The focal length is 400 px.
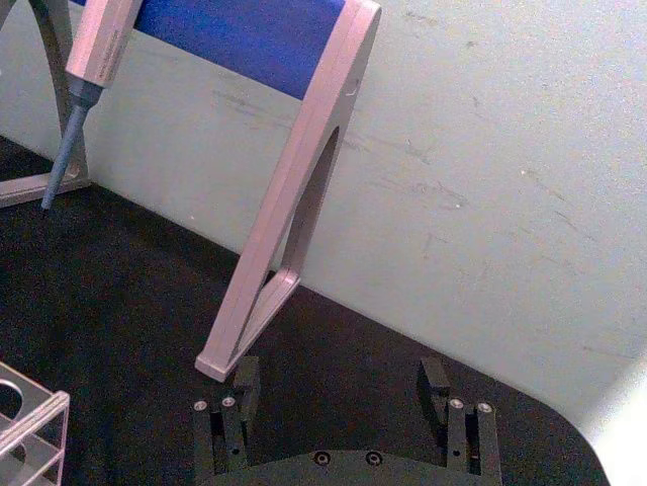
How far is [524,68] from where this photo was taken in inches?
12.98

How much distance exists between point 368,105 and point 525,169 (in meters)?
0.154

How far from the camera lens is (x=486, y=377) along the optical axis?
1.388 ft

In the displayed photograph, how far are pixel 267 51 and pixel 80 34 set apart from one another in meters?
0.121

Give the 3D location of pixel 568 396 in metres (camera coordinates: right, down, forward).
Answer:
(0.263, 0.162, 0.419)

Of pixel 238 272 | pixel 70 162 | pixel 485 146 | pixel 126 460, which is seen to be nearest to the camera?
pixel 126 460

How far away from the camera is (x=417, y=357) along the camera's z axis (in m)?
0.409

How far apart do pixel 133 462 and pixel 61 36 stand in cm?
36.6

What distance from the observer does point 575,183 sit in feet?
1.145

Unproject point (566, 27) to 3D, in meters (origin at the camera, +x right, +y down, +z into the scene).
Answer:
(0.195, -0.171, 0.313)

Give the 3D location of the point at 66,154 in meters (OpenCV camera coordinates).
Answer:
(-0.183, -0.064, 0.284)

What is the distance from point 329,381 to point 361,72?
246mm

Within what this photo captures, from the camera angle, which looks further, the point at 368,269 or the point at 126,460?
the point at 368,269

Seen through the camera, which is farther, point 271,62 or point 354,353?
point 354,353

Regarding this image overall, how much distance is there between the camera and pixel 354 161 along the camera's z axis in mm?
394

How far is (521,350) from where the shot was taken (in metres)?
0.414

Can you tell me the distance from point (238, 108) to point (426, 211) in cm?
21.9

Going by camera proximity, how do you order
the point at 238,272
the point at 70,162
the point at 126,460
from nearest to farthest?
1. the point at 126,460
2. the point at 238,272
3. the point at 70,162

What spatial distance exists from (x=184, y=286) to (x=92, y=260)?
0.281 ft

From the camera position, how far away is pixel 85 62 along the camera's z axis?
0.848ft

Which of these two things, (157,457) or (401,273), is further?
(401,273)

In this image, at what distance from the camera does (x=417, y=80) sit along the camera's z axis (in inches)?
13.95

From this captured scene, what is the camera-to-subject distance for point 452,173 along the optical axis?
0.374 metres
